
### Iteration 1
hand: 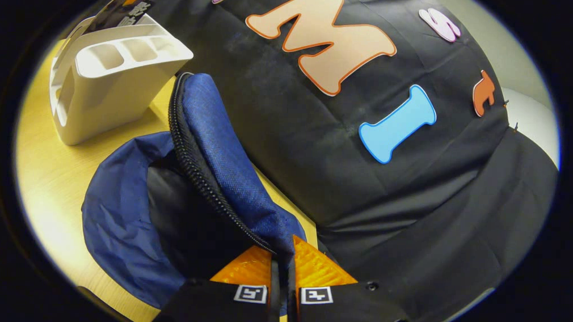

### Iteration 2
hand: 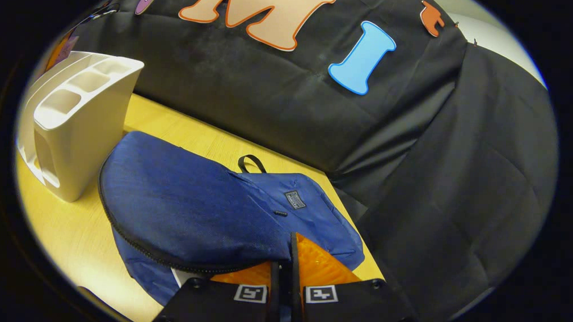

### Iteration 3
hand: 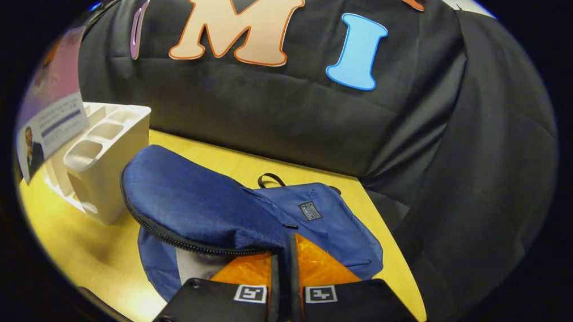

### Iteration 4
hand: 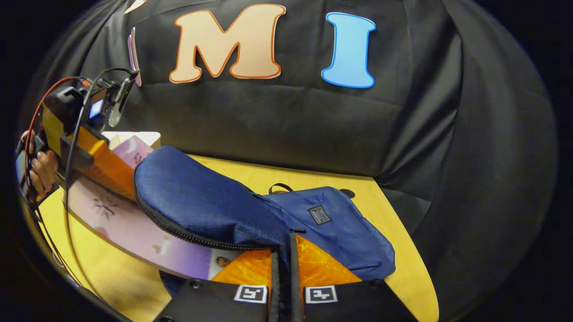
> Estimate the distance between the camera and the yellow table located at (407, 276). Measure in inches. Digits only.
8.8
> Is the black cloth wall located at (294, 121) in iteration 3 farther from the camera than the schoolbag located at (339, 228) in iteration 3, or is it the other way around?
black cloth wall
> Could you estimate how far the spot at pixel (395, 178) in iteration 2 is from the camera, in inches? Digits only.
31.7
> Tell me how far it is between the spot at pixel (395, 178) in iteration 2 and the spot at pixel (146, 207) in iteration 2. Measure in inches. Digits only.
38.3
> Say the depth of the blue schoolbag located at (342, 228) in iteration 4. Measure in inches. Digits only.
12.3
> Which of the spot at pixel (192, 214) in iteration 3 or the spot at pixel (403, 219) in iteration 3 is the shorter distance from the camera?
spot at pixel (192, 214) in iteration 3
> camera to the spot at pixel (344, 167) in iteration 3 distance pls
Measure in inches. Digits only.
25.3
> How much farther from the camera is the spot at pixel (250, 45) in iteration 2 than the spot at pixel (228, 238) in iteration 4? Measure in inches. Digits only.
11.7
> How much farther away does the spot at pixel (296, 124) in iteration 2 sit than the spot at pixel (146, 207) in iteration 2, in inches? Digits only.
19.6
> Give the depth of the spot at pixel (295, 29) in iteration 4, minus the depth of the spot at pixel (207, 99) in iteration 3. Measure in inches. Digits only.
-4.4
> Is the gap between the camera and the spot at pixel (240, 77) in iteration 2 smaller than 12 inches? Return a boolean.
False
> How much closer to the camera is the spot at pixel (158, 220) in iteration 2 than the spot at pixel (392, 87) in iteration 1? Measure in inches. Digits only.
13.8
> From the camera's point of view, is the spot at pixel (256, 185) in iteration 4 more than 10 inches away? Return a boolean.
True
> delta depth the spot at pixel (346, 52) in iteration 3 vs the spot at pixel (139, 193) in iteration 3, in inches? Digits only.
13.7
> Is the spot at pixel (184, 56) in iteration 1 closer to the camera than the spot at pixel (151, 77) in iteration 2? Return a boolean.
True
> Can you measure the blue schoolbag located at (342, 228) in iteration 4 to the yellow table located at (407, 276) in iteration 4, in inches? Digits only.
7.8
